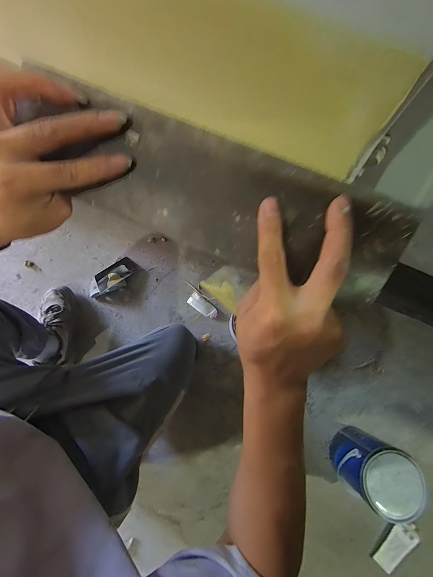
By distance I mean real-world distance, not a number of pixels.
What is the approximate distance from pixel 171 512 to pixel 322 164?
881 millimetres

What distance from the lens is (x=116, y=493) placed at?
1.337ft

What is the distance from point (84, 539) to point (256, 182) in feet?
1.216

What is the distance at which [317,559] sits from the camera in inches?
24.24

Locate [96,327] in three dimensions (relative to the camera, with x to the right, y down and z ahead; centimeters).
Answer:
(-38.5, 12.5, 75.5)

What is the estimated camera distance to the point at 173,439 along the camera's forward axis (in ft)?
2.304

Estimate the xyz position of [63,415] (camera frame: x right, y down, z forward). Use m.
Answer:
(-0.265, 0.220, 0.408)

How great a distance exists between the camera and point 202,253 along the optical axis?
0.203 m

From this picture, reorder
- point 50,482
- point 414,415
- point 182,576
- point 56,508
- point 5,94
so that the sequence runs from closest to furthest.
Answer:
point 5,94, point 182,576, point 56,508, point 50,482, point 414,415

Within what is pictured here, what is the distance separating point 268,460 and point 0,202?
0.331 m

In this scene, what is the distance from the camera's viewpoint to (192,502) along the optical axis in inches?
25.64

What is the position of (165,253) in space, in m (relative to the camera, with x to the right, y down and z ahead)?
(-0.178, -0.123, 0.818)

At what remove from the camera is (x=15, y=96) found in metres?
0.170

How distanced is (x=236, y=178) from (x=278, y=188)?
1.36 inches

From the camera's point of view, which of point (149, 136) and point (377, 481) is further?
point (377, 481)

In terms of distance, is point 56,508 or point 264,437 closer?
point 264,437

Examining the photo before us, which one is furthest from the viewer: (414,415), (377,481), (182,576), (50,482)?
(414,415)

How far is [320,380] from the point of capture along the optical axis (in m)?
0.721

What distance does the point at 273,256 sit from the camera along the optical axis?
176 millimetres

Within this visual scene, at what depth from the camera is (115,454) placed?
16.07 inches

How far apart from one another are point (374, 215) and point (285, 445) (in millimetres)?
218

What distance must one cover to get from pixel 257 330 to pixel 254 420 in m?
0.106

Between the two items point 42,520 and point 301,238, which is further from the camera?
point 42,520
